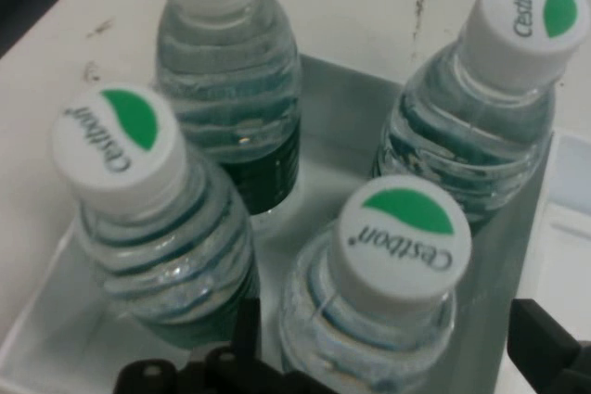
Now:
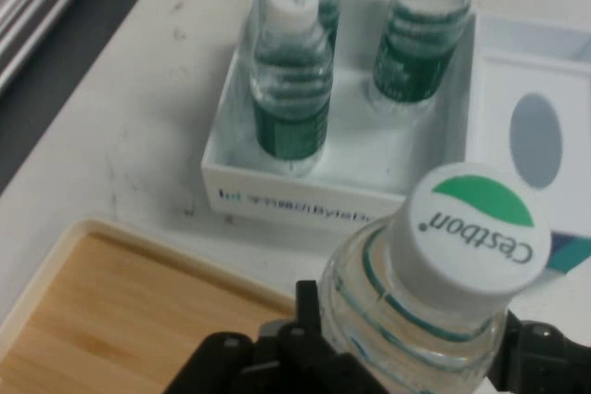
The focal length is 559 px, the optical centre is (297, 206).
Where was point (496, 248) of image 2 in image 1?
moved
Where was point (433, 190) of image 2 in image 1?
moved
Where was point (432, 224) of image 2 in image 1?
moved
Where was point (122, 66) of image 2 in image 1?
out of view
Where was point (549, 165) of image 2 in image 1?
out of view
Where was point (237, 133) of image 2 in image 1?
hidden
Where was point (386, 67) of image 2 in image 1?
hidden
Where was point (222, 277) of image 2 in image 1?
out of view
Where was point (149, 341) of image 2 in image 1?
out of view
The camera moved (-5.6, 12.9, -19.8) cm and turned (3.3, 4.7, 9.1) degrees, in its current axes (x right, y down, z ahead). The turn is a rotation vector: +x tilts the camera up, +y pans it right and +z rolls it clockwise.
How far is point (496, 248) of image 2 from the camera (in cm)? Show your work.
Match in image 1: it moved, so can't triangulate
Estimated depth ≈ 12.1 cm
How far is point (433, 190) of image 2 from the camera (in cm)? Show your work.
Match in image 1: it moved, so can't triangulate
Estimated depth ≈ 12.9 cm
